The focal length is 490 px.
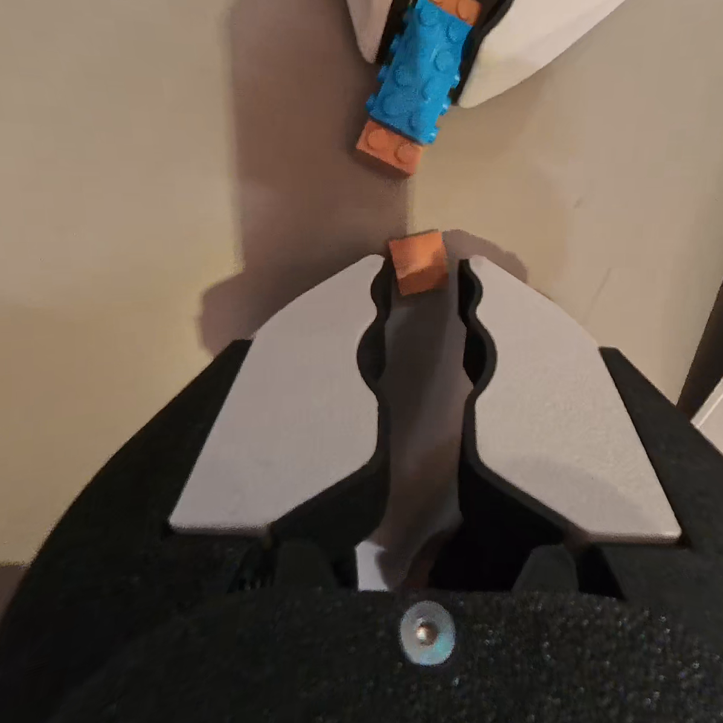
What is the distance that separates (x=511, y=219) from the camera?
142mm

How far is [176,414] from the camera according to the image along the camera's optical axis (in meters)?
0.086

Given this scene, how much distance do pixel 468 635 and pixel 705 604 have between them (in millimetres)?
29

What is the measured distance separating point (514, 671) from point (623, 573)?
0.78 inches

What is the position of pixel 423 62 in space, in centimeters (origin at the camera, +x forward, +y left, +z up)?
(11.0, -1.5, 7.5)

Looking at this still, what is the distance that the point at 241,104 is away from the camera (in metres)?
0.129

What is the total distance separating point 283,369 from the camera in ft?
0.302

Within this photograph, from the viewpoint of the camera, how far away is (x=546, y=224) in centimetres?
14.3

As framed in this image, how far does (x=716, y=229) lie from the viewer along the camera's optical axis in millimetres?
146

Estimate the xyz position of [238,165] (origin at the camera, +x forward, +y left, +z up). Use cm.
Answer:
(13.4, 3.3, 5.6)

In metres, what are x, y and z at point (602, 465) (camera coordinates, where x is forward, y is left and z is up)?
(0.071, -0.036, -0.015)

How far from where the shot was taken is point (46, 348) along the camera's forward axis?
14.7 centimetres

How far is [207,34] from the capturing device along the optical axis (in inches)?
4.87

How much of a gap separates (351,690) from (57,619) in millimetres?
34

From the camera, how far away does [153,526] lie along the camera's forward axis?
71 mm

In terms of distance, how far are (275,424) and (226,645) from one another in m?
0.033

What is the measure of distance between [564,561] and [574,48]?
142 millimetres
